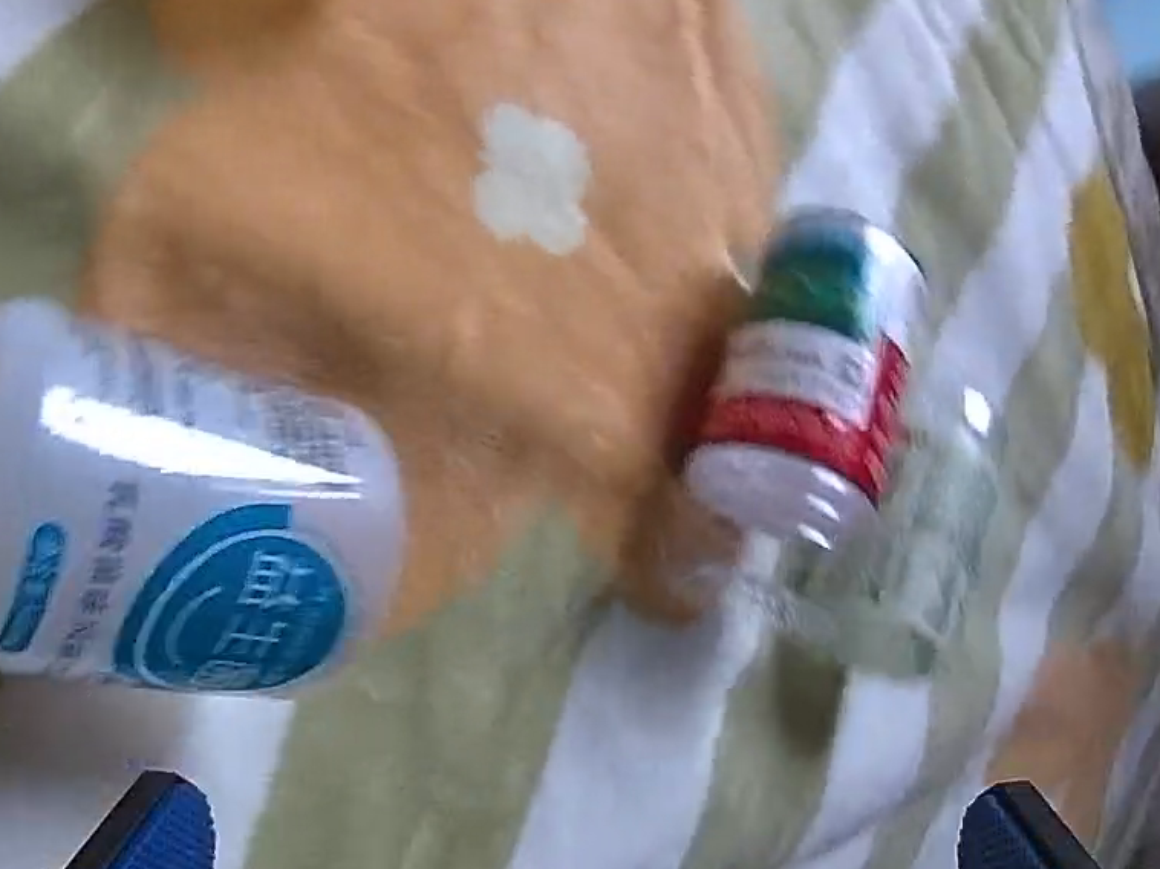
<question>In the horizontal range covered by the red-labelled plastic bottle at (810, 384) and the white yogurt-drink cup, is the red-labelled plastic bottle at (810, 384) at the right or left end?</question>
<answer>right</answer>
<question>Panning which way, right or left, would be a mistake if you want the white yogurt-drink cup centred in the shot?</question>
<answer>right</answer>
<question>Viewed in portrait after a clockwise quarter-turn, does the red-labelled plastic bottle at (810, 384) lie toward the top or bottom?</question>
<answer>bottom</answer>
